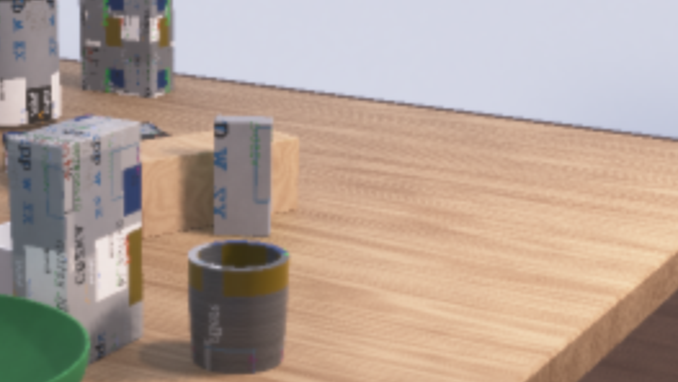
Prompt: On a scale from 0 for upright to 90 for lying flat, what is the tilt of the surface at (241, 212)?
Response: 0°.

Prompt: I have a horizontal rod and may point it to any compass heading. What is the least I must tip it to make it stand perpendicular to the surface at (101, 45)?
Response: 0°.

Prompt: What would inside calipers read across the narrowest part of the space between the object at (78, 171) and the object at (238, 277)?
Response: 3.0 cm.

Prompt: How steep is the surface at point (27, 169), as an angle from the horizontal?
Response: 90°.

